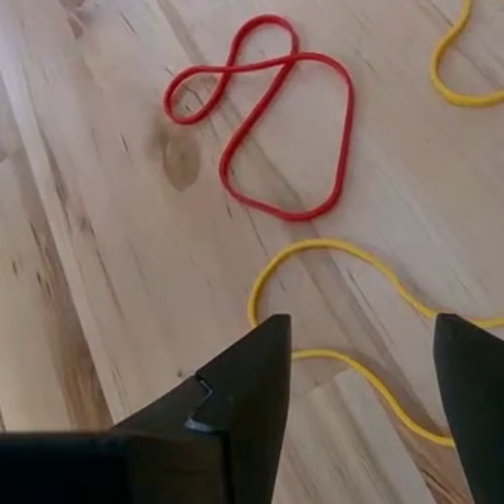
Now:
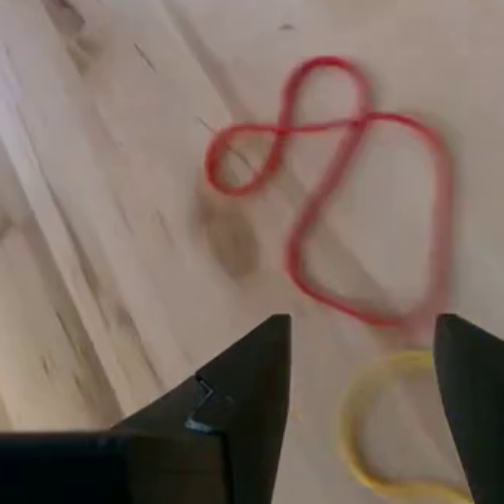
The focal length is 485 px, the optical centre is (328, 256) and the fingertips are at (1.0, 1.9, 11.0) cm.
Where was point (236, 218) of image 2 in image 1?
[185, 140]
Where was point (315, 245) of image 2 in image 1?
[245, 158]
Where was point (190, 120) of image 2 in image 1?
[158, 68]
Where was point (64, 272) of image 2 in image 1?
[41, 189]
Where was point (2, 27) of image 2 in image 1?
[18, 5]
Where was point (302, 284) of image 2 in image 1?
[232, 189]
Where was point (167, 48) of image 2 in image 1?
[146, 15]
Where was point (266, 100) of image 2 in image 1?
[219, 51]
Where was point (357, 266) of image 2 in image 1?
[277, 173]
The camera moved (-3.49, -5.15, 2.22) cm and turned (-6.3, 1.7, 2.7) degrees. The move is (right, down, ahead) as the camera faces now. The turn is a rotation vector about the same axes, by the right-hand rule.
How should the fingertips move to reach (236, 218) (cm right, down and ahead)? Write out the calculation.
Match in image 1: (185, 140)
Lens distortion: small
Corrected for the turn = (185, 140) rotated by (6.3, -1.7, -2.7) degrees = (157, 88)
Parallax in y = 88 - 218 = -130 px
Pixels from centre = 88 - 256 = -168 px
Depth = (focal length × move down - pixels from centre × move ahead) / parallax = (485 × (-5.15) - (-168) × 2.22) / (-130) = (-2497.75 - (-372.96)) / (-130) = -2124.79 / (-130) = 16.3 cm
Right of the camera = (x - centre x) × depth / focal length = (236 - 328) × 16.3 / 485 = -3.1 cm
Down from the camera = (y - centre y) × depth / focal length = (218 - 256) × 16.3 / 485 = -1.3 cm
From the fingertips = (right, down, depth) - fingertips = (-3.1, -1.3, 16.3) - (1.0, 1.9, 11.0) = (-4.1, -3.2, 5.3) cm
Is that point where the fingertips would close? no
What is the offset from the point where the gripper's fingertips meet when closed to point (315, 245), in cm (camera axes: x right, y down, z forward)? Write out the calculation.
Match in image 1: (245, 158)
Lens distortion: small
Corrected for the turn = (245, 158) rotated by (6.3, -1.7, -2.7) degrees = (222, 105)
Parallax in y = 105 - 245 = -140 px
Pixels from centre = 105 - 256 = -151 px
Depth = (focal length × move down - pixels from centre × move ahead) / parallax = (485 × (-5.15) - (-151) × 2.22) / (-140) = (-2497.75 - (-335.22)) / (-140) = -2162.53 / (-140) = 15.4 cm
Right of the camera = (x - centre x) × depth / focal length = (315 - 328) × 15.4 / 485 = -0.4 cm
Down from the camera = (y - centre y) × depth / focal length = (245 - 256) × 15.4 / 485 = -0.3 cm
From the fingertips = (right, down, depth) - fingertips = (-0.4, -0.3, 15.4) - (1.0, 1.9, 11.0) = (-1.4, -2.2, 4.4) cm
Is that point where the fingertips would close? no
